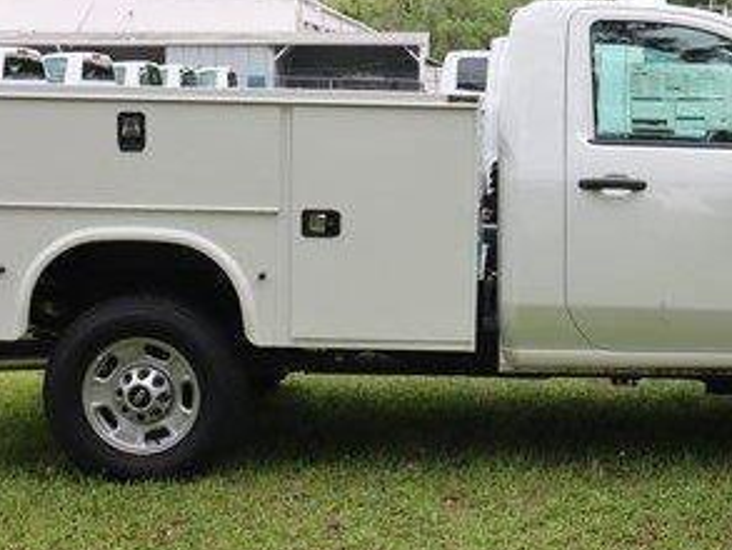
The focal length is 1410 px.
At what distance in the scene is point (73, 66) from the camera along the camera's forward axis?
24324 mm

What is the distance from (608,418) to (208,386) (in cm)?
218

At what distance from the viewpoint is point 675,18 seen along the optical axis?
18.9 ft

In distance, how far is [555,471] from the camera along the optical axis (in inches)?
240

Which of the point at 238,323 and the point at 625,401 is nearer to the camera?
the point at 238,323

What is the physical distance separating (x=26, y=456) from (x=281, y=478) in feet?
4.11

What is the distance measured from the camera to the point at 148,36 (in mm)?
54204

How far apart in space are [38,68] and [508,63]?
17407 millimetres

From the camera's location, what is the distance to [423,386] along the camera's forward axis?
7.76 metres

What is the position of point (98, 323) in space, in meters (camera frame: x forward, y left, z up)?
(5.90, 1.07, -0.19)

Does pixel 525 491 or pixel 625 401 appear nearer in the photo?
pixel 525 491

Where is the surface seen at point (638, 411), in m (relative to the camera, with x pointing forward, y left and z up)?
(7.14, -1.39, -0.70)

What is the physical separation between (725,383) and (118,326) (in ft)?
8.44

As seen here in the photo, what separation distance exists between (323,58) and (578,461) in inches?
1749

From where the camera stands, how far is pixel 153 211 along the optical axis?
5797mm

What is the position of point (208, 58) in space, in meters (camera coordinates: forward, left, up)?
(50.95, 5.56, 7.71)

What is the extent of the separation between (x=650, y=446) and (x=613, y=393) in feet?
3.43

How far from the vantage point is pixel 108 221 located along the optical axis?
5832mm

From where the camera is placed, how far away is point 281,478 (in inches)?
240

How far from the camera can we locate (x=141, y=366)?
19.6ft

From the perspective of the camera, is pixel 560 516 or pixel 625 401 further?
pixel 625 401
